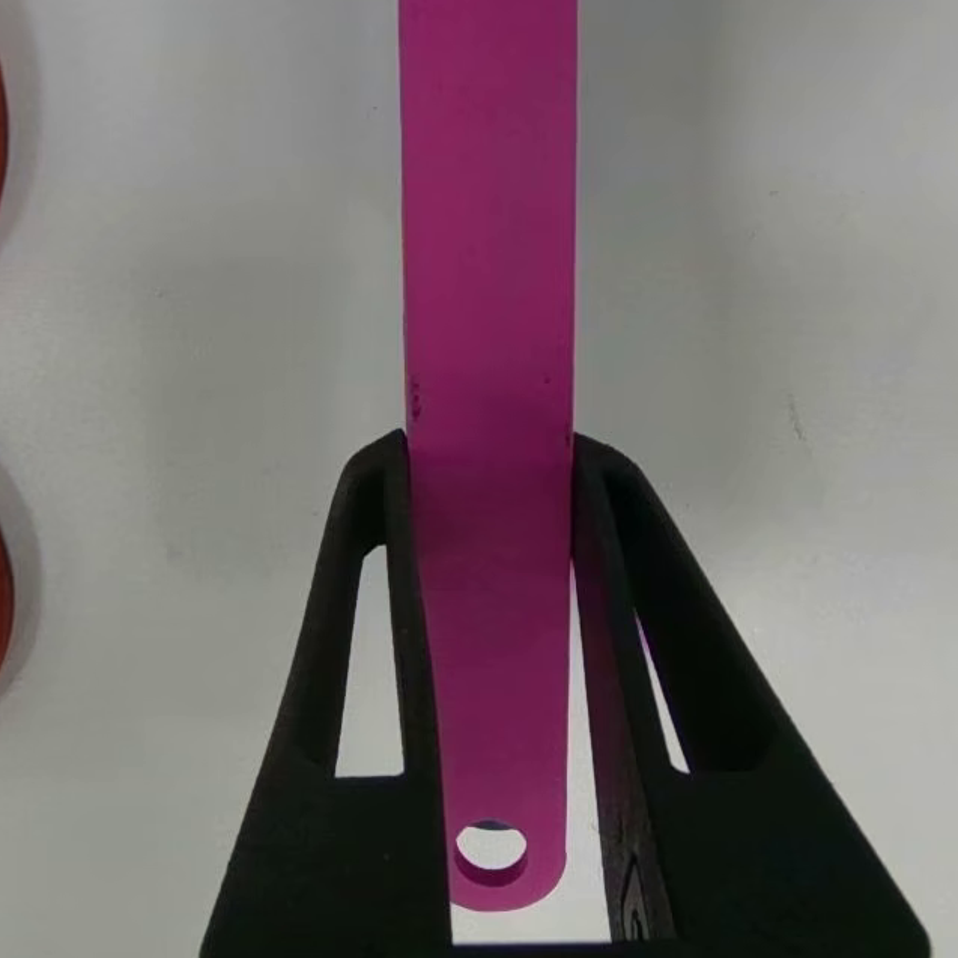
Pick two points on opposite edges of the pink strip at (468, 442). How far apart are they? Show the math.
Real span ≈ 1.9 cm
Edge pixels: (409, 442), (570, 442)
Apparent span = 570 − 409 = 161 px
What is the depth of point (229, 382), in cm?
15.6
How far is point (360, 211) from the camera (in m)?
0.148
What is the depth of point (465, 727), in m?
0.129
